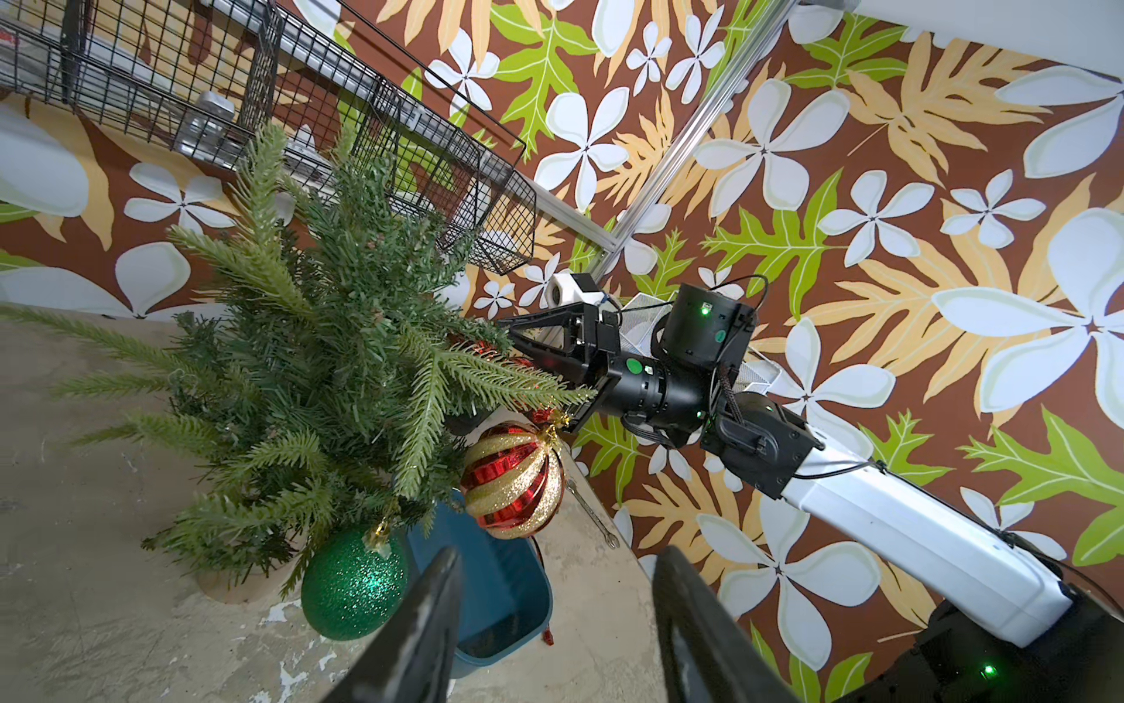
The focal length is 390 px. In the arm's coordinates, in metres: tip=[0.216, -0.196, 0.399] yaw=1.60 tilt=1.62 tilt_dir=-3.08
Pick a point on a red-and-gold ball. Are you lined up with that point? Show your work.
Red-and-gold ball: at (513, 481)
Spot straight below the gripper: below the picture
Offset right in the picture ≈ 0.025 m
Offset up in the picture ≈ 0.123 m
Picture right, in the arm's axes = (cos(yaw), sin(yaw)) = (cos(1.60), sin(1.60)) = (-0.029, 1.000)
Picture up, in the arm's axes = (-sin(yaw), cos(yaw)) = (-1.000, -0.029)
Move = offset right · picture right + offset up · picture up = 0.025 · (-0.029, 1.000) + 0.123 · (-1.000, -0.029) = (-0.124, 0.021) m
Goal = tip + move = (0.216, -0.196) + (-0.124, 0.021) = (0.092, -0.175) m
Distance to move = √((-0.124)² + 0.021²) = 0.126 m
Lined up (within 0.02 m)? 0.126 ≥ 0.02, so no
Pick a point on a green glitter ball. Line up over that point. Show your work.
Green glitter ball: at (352, 584)
Spot straight below the gripper: below the picture
Offset right in the picture ≈ -0.027 m
Offset up in the picture ≈ 0.083 m
Picture right, in the arm's axes = (cos(yaw), sin(yaw)) = (cos(1.60), sin(1.60)) = (-0.029, 1.000)
Picture up, in the arm's axes = (-sin(yaw), cos(yaw)) = (-1.000, -0.029)
Move = offset right · picture right + offset up · picture up = -0.027 · (-0.029, 1.000) + 0.083 · (-1.000, -0.029) = (-0.082, -0.029) m
Goal = tip + move = (0.216, -0.196) + (-0.082, -0.029) = (0.134, -0.225) m
Distance to move = √((-0.082)² + (-0.029)²) = 0.087 m
Already lined up (within 0.02 m)? 0.087 ≥ 0.02, so no
